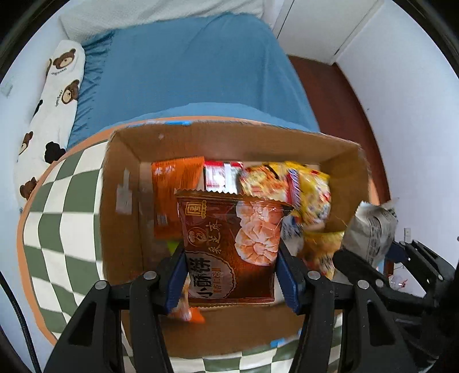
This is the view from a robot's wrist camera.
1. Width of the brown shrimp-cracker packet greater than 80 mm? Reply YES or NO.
NO
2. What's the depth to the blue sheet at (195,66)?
644 mm
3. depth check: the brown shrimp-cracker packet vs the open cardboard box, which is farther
the open cardboard box
